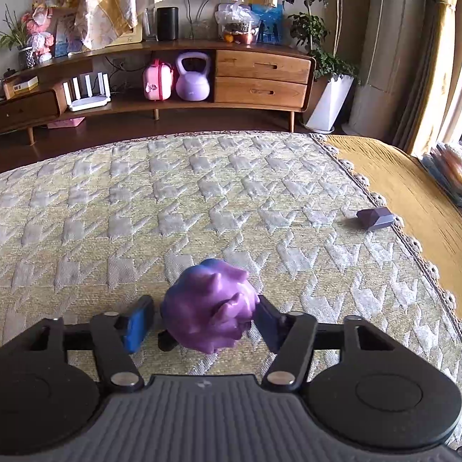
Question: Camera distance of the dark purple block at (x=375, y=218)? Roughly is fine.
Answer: about 0.21 m

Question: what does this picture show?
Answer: a black gripper with a lumpy purple object between its fingers, over a table with a patterned cloth in what looks like a living room.

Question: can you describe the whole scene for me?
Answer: a black two-finger gripper reaches over a table covered with a patterned yellow and grey cloth, with a lumpy purple thing between its fingertips and a small dark purple block off to the right. behind the table there's a low wooden cabinet with drawers, holding a white router, a pink case and a purple kettlebell. a potted plant in a white planter stands beside the cabinet, and there are curtains on the right.

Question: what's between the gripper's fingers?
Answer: a lumpy purple object with some blue on it

